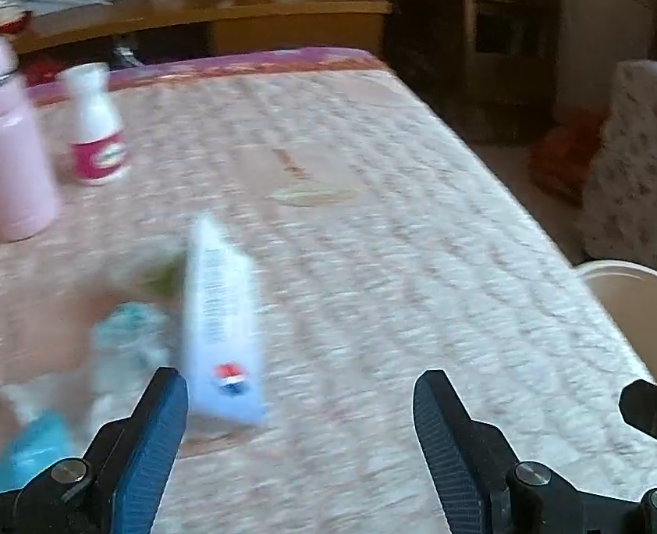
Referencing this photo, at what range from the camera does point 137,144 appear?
468 mm

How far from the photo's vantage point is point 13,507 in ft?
0.213

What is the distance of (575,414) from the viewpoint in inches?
9.73

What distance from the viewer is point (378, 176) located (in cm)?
43.3

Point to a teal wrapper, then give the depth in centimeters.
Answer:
(33,450), 17.5 centimeters

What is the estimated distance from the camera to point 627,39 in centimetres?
128.0

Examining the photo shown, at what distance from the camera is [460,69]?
1306mm

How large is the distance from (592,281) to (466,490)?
48.4 cm

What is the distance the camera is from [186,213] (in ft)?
1.238

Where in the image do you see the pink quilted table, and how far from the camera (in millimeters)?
[385, 240], 362 millimeters

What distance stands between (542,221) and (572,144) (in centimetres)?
27.2

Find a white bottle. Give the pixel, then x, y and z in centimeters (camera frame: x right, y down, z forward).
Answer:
[96, 130], at (-20.2, -12.0, 37.6)

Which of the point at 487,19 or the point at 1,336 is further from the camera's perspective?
the point at 487,19

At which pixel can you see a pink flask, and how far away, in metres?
[6,146], 0.294 metres

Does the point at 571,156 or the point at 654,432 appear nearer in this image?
the point at 654,432

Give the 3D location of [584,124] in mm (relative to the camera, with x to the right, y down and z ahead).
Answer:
(747, -409, 1215)

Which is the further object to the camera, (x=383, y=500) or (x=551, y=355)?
(x=551, y=355)

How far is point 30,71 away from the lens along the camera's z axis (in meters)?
1.171

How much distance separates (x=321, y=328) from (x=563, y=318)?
0.169 m

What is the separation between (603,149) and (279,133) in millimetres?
778

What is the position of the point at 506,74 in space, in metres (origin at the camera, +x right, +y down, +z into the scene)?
(0.551, -0.586, 1.324)
